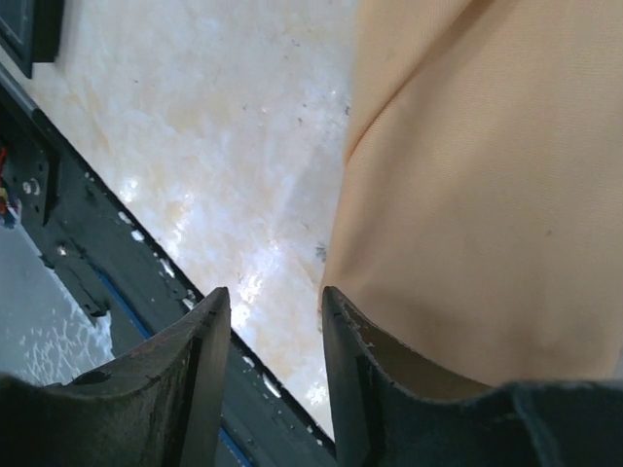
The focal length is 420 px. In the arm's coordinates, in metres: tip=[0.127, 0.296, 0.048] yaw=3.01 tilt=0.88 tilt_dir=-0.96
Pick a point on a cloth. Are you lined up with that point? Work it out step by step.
Cloth: pixel (523, 94)
Going straight down, the gripper lands at: (326, 270)
Gap right in the image ~ 0.063 m
Gap up in the image ~ 0.067 m
Image right, in the arm's axes = (cos(yaw), sin(yaw)) = (cos(3.01), sin(3.01)) = (-0.991, 0.131)
Image up, in the arm's axes = (-sin(yaw), cos(yaw)) = (-0.131, -0.991)
Move = gap right * image right + gap up * image up = 0.063 * (-0.991, 0.131) + 0.067 * (-0.131, -0.991) = (-0.071, -0.058) m
New position = tip + move = (0.127, 0.296) + (-0.071, -0.058) = (0.056, 0.238) m
Distance to move = sqrt((-0.071)**2 + (-0.058)**2) = 0.092 m
Lined up (within 0.02 m)? 0.092 >= 0.02, so no
